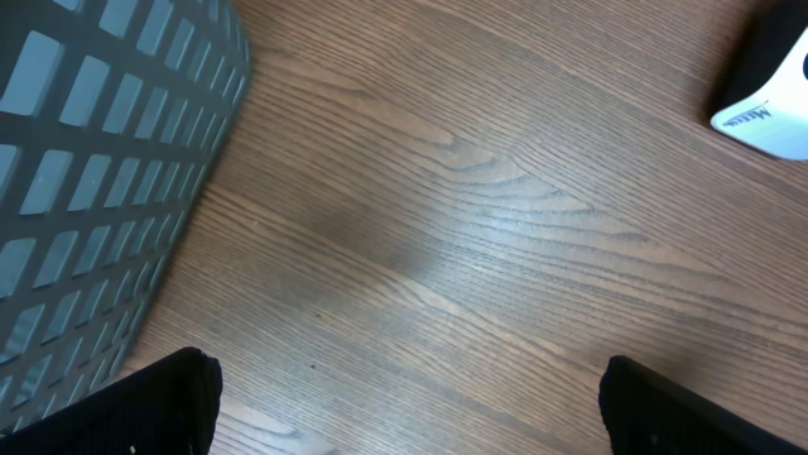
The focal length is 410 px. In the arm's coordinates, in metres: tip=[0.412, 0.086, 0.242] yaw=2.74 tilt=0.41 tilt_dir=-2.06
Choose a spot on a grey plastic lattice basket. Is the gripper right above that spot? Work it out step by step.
Grey plastic lattice basket: pixel (124, 70)
Where the gripper would land: (393, 254)
Error right in the picture: about -0.113 m
Error up in the picture: about 0.093 m
Picture right, in the arm's axes = (cos(yaw), sin(yaw)) = (cos(2.74), sin(2.74)) = (-0.920, 0.391)
Picture up, in the arm's axes = (-sin(yaw), cos(yaw)) = (-0.391, -0.920)
Move = error right * picture right + error up * picture up = -0.113 * (-0.920, 0.391) + 0.093 * (-0.391, -0.920) = (0.068, -0.130) m
Goal = tip + move = (0.412, 0.086) + (0.068, -0.130) = (0.480, -0.044) m
Length of the move = sqrt(0.068^2 + (-0.130)^2) = 0.147 m
Lined up (within 0.02 m)? 0.147 >= 0.02, so no
